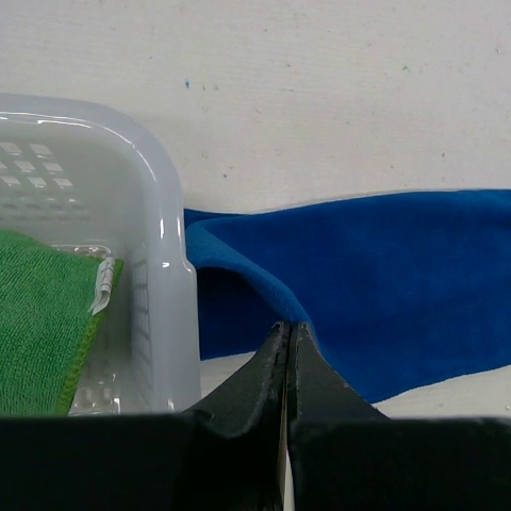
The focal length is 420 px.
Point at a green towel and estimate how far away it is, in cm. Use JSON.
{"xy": [34, 325], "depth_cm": 17.6}
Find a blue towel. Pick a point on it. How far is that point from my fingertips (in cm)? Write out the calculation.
Where the fingertips would meet: at (293, 327), depth ≈ 14.8 cm
Blue towel: at (422, 287), depth ≈ 28.4 cm
Ahead = object depth - fingertip depth = 28.4 - 14.8 = 13.6 cm
Right of the fingertips ≈ 8.0 cm
Down from the fingertips ≈ -0.5 cm
Straight-line distance = √(ahead² + right² + down²) = √(13.6² + 8.0² + (-0.5)²) = 15.8 cm
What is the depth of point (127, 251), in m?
0.222
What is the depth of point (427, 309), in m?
0.287
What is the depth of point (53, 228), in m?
0.222
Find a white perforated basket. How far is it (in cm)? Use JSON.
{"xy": [69, 175], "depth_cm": 17.5}
